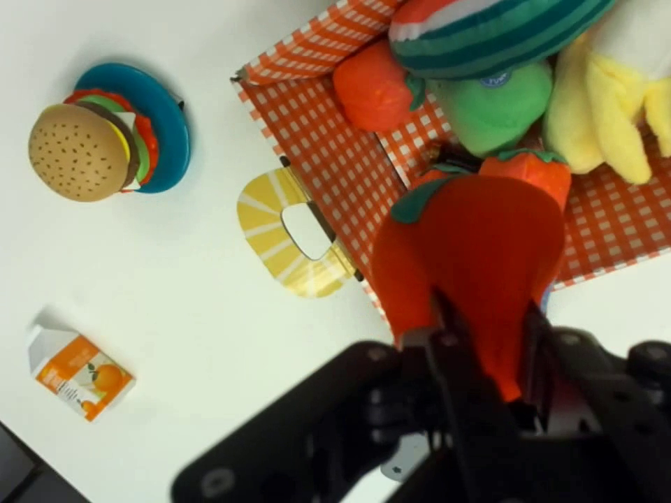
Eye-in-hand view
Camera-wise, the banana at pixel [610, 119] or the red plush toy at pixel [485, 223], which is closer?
the red plush toy
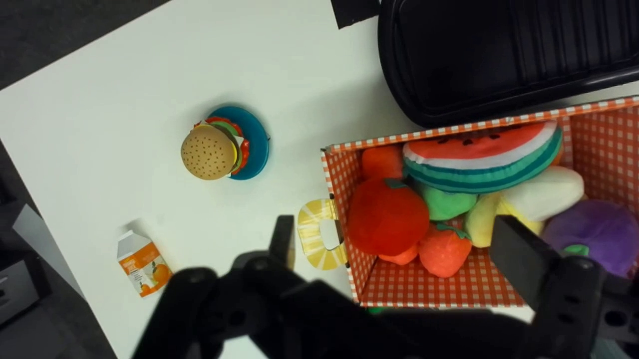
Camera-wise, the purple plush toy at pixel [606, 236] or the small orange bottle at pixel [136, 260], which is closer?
the purple plush toy
